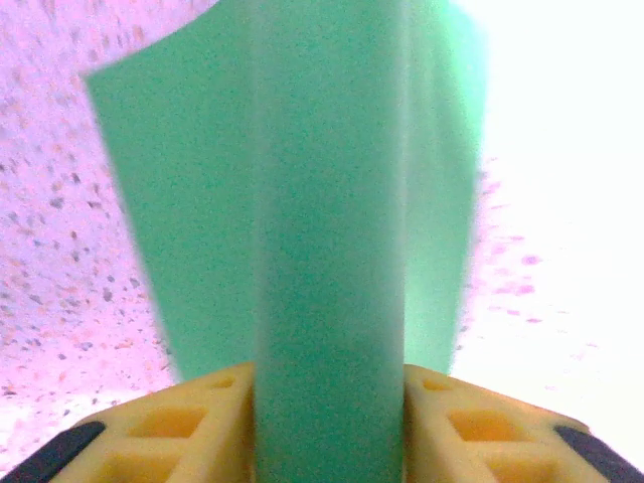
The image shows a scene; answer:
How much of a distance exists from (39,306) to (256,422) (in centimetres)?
9.7

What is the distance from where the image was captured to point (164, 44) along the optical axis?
12.7 centimetres

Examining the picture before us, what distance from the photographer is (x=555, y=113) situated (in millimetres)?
134

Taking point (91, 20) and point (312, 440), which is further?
point (91, 20)

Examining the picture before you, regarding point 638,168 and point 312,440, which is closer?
point 312,440

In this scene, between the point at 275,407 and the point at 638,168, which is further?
the point at 638,168

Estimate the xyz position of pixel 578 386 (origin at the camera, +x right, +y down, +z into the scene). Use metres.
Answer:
(0.091, 0.052, 0.138)

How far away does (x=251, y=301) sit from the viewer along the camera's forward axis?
131mm

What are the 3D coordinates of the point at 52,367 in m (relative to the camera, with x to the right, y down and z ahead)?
(-0.090, 0.043, 0.130)

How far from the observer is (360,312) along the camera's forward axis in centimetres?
7.0

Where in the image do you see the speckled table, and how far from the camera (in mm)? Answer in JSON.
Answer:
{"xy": [60, 252], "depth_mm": 129}

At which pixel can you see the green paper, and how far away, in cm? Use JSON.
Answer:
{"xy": [302, 232], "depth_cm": 7.0}

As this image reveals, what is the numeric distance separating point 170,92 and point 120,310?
0.07 meters

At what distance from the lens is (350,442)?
0.230 feet

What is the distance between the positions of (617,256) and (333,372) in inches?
4.86

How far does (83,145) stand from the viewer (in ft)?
0.42

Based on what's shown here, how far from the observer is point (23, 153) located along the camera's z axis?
0.13 metres

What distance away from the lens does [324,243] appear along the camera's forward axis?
70 millimetres

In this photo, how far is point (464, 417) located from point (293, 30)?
76 millimetres
